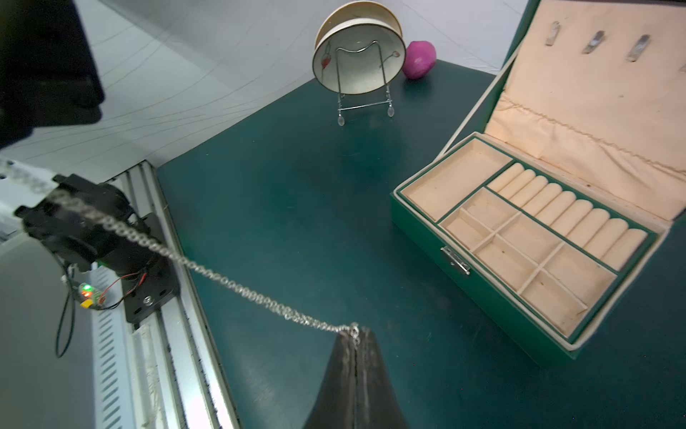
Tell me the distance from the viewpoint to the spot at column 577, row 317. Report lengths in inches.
I'd estimate 8.7 in.
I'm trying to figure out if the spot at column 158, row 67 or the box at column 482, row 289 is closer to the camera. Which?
The box at column 482, row 289 sits closer.
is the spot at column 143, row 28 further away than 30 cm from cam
yes
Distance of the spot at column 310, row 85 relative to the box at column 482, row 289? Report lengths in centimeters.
Approximately 66.4 cm.
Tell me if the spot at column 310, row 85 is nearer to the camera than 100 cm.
yes
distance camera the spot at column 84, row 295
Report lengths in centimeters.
The spot at column 84, row 295 sits about 35.6 cm away.
